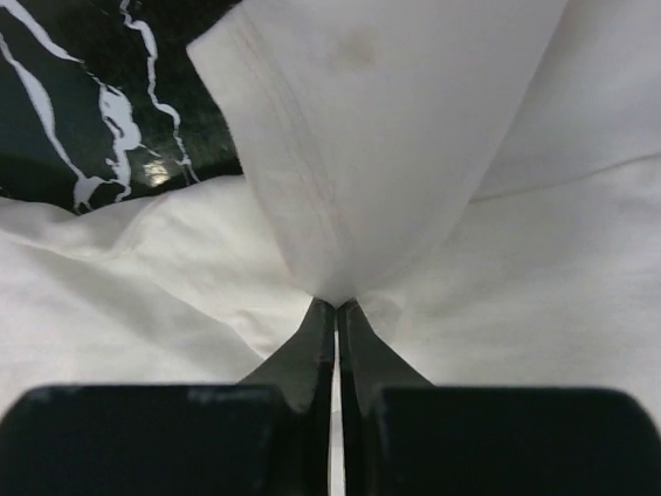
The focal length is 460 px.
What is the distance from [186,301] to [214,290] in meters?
0.02

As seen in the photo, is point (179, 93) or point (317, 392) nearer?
point (317, 392)

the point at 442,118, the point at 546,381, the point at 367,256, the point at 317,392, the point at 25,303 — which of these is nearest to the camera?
the point at 317,392

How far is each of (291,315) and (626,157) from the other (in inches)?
4.76

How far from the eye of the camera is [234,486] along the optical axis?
0.100 ft

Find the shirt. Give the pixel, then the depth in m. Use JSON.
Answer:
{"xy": [407, 100], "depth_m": 0.129}

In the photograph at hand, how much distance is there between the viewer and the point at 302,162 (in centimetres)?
14.3

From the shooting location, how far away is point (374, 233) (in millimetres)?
150

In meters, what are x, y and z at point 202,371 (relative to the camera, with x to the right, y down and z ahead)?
(-0.057, 0.056, 0.208)

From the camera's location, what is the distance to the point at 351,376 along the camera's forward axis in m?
0.08

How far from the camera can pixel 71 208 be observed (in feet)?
0.57

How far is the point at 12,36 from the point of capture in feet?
0.46

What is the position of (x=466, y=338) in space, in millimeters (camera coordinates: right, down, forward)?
(51, 34, 171)

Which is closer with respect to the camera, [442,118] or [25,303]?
[442,118]

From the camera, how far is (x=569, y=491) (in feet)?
0.10

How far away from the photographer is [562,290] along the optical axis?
0.15m

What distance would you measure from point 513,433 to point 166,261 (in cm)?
16.2
